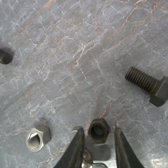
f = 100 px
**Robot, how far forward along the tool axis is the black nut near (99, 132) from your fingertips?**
8 mm.

